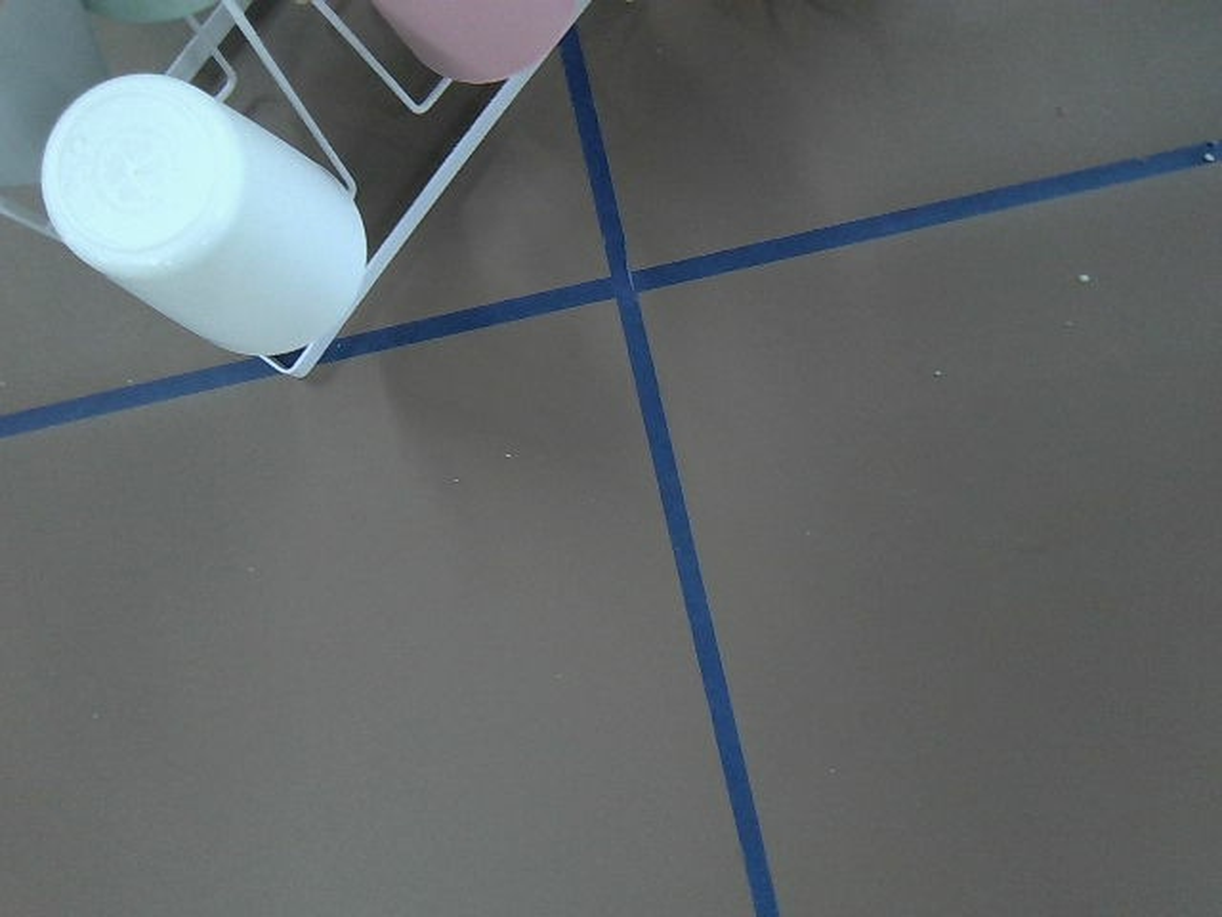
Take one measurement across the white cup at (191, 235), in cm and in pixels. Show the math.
Physical span ≈ 6.1 cm
Endpoints: (149, 302), (261, 126)
Apparent span = √((261 − 149)² + (302 − 126)²) = 209 px
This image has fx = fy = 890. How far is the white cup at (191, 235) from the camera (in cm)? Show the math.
Distance = focal length × physical span / apparent span = 890 × 6.1 / 209 = 26.0 cm
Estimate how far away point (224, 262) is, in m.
0.252
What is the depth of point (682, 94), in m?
0.403
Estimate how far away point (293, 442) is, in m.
0.404
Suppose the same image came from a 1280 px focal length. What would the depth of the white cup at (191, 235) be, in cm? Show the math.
Distance = focal length × physical span / apparent span = 1280 × 6.1 / 209 = 37.4 cm
